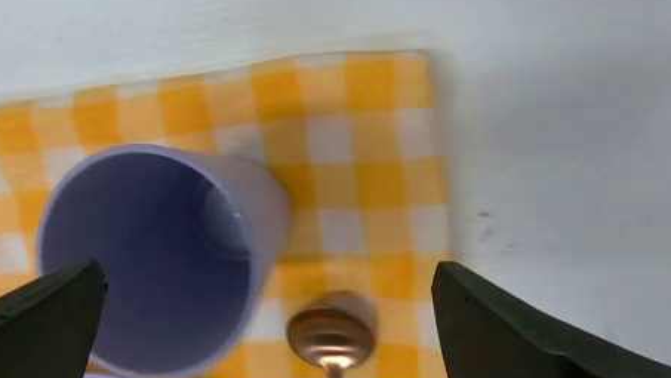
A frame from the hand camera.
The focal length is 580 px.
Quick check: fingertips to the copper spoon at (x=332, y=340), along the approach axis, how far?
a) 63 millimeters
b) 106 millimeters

a

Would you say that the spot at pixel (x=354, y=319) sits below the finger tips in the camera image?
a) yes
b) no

a

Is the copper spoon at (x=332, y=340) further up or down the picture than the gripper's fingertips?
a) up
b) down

b

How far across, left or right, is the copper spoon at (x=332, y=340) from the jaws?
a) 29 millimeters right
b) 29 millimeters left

a

